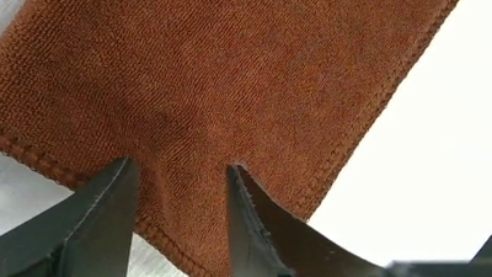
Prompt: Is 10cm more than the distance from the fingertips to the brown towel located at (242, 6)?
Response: yes

